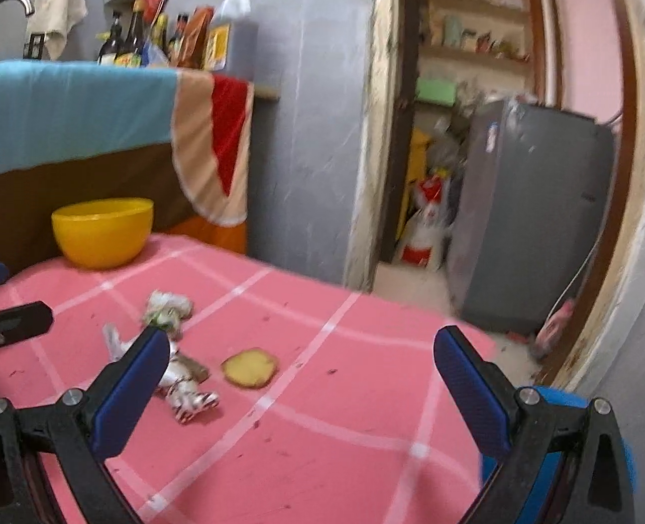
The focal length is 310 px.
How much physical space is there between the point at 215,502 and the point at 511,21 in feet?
7.526

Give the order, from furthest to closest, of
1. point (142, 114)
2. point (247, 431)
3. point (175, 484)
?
point (142, 114) > point (247, 431) > point (175, 484)

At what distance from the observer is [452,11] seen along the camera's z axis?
130.3 centimetres

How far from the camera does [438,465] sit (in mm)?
137

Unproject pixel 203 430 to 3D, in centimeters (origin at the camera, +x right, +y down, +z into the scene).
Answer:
(-6.9, 10.4, 15.7)

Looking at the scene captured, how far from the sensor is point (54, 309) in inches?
8.22

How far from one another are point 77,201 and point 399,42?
0.710 meters

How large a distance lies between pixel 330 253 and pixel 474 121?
3.068 ft

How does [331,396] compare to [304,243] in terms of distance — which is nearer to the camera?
[331,396]

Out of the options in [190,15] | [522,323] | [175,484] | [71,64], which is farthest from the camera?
[522,323]

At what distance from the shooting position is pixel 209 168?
495 millimetres

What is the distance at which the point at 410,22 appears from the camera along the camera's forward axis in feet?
3.538

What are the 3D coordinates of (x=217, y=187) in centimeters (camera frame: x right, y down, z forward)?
(-19.0, -13.5, 52.6)

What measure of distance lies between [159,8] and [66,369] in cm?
99.5

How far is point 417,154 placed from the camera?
141.4cm

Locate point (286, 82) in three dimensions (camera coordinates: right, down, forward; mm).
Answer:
(-75, -406, 611)

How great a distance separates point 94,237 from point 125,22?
70.8 cm

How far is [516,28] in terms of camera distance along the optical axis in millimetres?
1214

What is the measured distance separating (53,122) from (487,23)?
2.143 metres

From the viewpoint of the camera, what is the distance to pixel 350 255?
73.1 cm

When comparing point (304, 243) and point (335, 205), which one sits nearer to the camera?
point (335, 205)

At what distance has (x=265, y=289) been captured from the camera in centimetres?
32.2

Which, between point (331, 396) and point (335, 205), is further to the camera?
point (335, 205)
